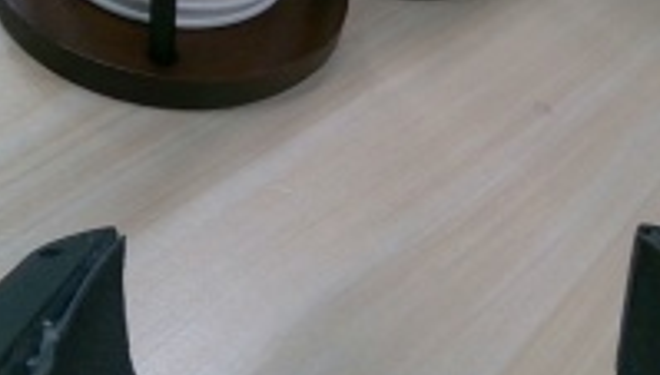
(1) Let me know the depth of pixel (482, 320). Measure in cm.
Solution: 17.4
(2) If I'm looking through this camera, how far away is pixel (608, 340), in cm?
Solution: 18.1
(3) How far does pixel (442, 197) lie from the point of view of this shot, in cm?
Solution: 19.8
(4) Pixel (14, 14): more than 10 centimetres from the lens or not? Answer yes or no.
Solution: Yes
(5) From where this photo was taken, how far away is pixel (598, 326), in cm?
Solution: 18.3
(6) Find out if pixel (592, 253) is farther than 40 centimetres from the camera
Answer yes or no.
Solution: No
